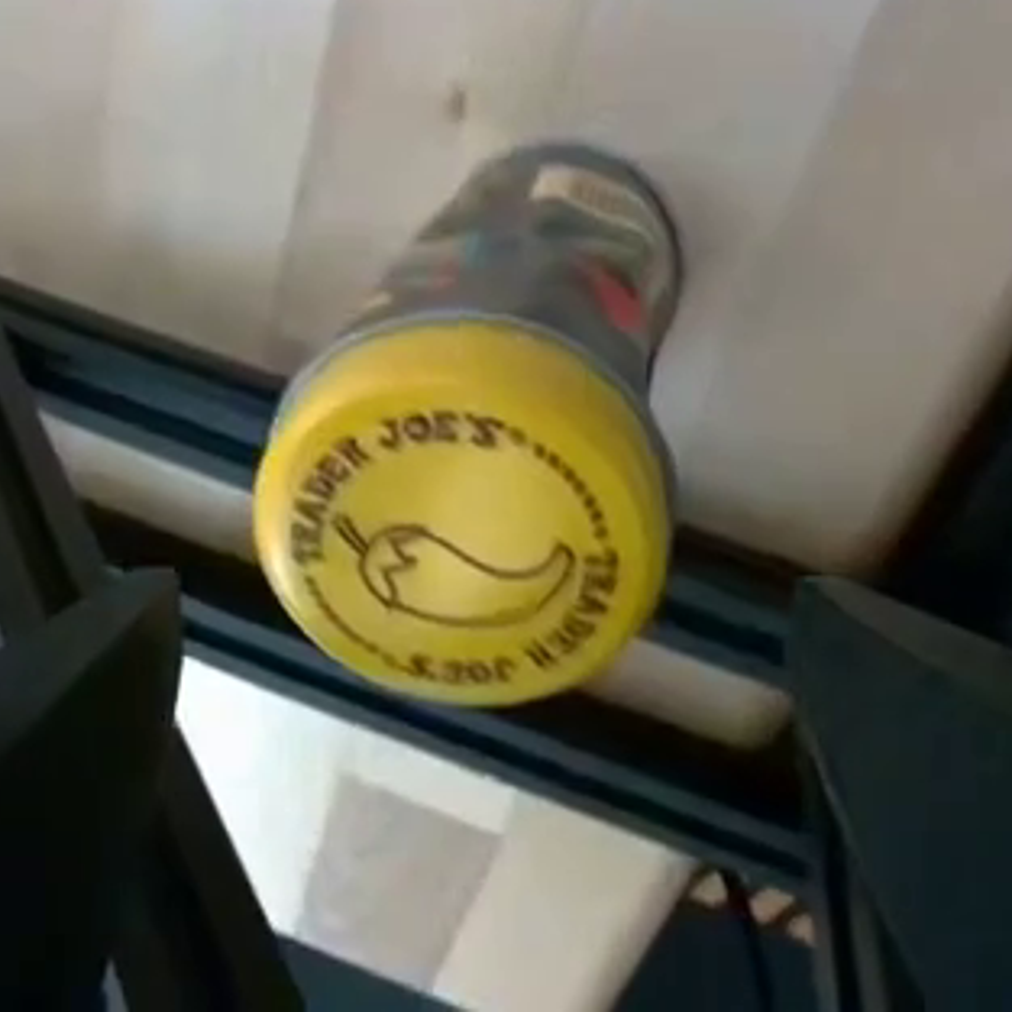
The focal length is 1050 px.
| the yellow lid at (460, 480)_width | 47mm |
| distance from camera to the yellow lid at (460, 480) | 116mm |
